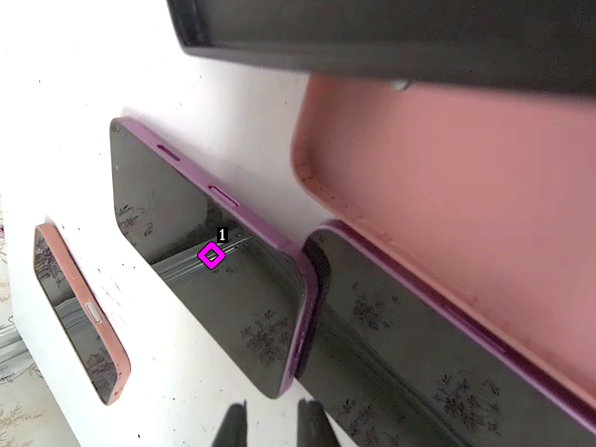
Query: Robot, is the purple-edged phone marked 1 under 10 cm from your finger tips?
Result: yes
